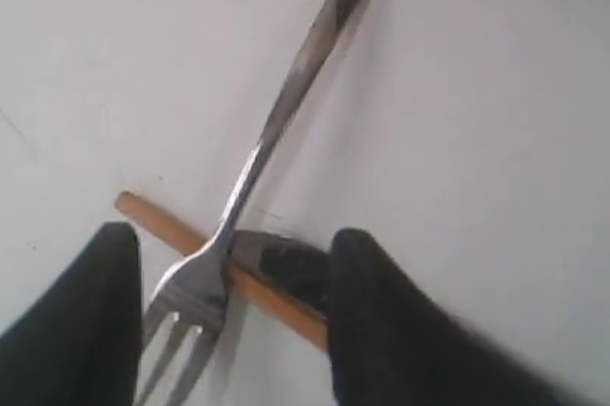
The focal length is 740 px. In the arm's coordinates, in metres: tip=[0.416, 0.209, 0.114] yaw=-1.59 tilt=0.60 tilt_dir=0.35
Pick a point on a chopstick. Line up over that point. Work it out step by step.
Chopstick: at (135, 209)
Spot straight below the gripper: (310, 293)
Gap right in the picture ≈ -0.060 m
Gap up in the picture ≈ 0.026 m
Picture right, in the arm's axes = (cos(yaw), sin(yaw)) = (cos(-1.59), sin(-1.59)) = (-0.019, -1.000)
Picture up, in the arm's axes = (-sin(yaw), cos(yaw)) = (1.000, -0.019)
Move = gap right * picture right + gap up * picture up = -0.060 * (-0.019, -1.000) + 0.026 * (1.000, -0.019) = (0.027, 0.060) m
Goal = tip + move = (0.416, 0.209) + (0.027, 0.060) = (0.443, 0.269) m
Distance to move = sqrt(0.027^2 + 0.060^2) = 0.066 m
Already lined up (within 0.02 m)? 0.066 >= 0.02, so no
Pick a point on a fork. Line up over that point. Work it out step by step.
Fork: at (193, 289)
Spot straight below the gripper: (310, 293)
Gap right in the picture ≈ -0.037 m
Gap up in the picture ≈ 0.000 m
Picture right, in the arm's axes = (cos(yaw), sin(yaw)) = (cos(-1.59), sin(-1.59)) = (-0.019, -1.000)
Picture up, in the arm's axes = (-sin(yaw), cos(yaw)) = (1.000, -0.019)
Move = gap right * picture right + gap up * picture up = -0.037 * (-0.019, -1.000) + 0.000 * (1.000, -0.019) = (0.001, 0.037) m
Goal = tip + move = (0.416, 0.209) + (0.001, 0.037) = (0.417, 0.246) m
Distance to move = sqrt(0.001^2 + 0.037^2) = 0.037 m
Already lined up (within 0.02 m)? 0.037 >= 0.02, so no
